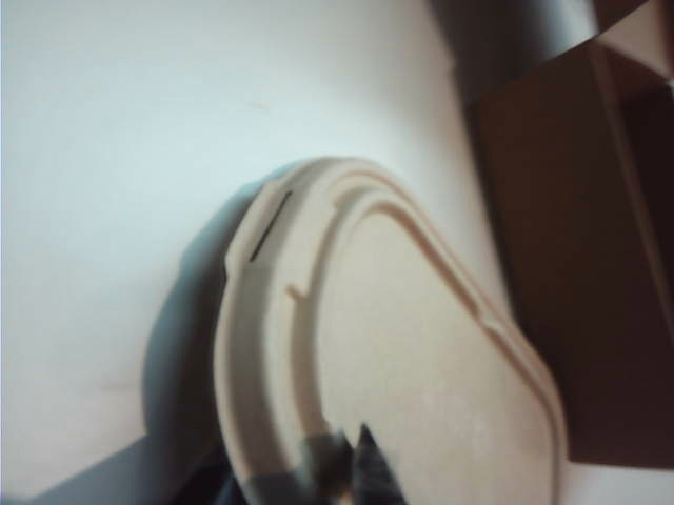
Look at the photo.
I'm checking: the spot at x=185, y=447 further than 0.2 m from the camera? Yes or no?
No.
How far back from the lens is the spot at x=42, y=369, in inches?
3.5 in.
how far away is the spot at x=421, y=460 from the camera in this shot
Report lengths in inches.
5.8 in.
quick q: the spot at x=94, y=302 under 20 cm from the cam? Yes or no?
Yes.
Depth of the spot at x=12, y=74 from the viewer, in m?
0.095 m.
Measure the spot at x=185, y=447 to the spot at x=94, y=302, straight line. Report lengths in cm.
3.7 cm.
